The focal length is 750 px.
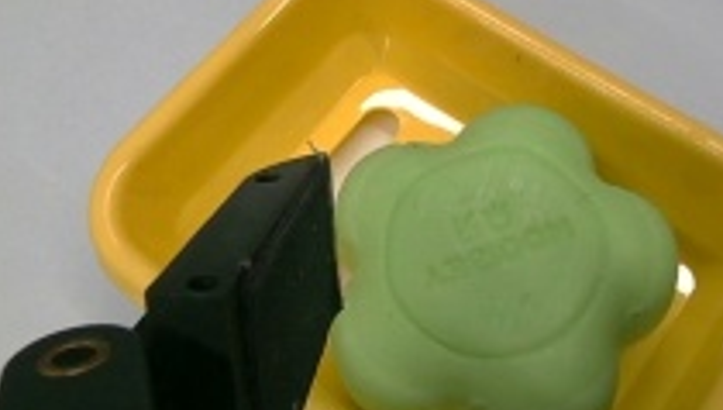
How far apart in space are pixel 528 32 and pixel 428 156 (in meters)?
0.039

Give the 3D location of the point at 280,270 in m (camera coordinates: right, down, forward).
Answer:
(-0.008, 0.007, 0.083)

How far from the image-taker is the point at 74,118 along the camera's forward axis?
21.4 centimetres

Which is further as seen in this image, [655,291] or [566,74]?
[566,74]

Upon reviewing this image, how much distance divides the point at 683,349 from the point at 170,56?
0.154 meters

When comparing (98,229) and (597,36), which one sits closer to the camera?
(98,229)

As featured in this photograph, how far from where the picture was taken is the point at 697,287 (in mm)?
151

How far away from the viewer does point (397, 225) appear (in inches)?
5.25

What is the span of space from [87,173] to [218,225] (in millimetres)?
131

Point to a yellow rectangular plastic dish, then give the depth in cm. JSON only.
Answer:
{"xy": [187, 167], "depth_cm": 17.1}

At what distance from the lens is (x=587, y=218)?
127 millimetres

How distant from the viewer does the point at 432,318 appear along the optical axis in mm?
125

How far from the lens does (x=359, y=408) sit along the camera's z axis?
135 mm

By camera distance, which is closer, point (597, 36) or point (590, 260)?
point (590, 260)

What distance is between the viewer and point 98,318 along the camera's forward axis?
0.619 ft

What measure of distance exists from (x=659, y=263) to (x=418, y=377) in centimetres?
4.6

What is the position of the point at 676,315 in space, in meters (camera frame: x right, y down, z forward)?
(0.067, 0.024, 0.151)

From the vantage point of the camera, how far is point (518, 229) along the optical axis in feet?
0.420
